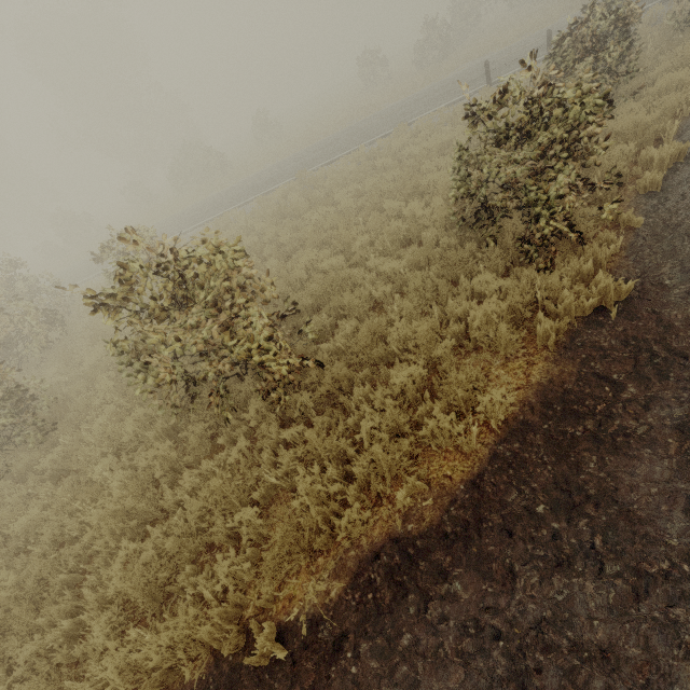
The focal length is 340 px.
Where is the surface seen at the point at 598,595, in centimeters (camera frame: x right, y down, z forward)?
(196, 194, 267)

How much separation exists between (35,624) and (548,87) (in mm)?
9311

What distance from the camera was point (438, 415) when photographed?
147 inches

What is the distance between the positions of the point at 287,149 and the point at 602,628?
94.7 ft

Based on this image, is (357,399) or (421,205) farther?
(421,205)

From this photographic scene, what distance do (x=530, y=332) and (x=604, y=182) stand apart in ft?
10.0

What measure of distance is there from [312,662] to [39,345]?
13.5 m

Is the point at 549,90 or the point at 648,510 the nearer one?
the point at 648,510

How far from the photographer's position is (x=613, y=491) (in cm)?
310

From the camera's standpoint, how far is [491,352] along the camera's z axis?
475cm

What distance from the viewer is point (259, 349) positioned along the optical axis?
4441mm

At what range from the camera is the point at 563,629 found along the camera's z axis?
2.62 meters

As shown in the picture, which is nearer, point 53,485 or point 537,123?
point 537,123

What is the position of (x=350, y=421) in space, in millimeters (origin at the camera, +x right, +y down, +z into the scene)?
(78, 1002, 4547)

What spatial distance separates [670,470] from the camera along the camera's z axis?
3.05 metres

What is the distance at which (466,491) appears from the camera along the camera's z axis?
11.7 ft

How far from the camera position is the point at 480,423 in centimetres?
405

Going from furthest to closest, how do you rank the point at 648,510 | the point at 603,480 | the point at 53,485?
the point at 53,485, the point at 603,480, the point at 648,510

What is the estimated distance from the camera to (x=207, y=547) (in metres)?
4.29

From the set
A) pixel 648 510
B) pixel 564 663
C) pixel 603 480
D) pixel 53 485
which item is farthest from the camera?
pixel 53 485

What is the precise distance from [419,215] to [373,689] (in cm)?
789

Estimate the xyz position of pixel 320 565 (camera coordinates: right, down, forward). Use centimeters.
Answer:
(-25, 230, 360)

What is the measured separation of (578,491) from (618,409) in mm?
1032
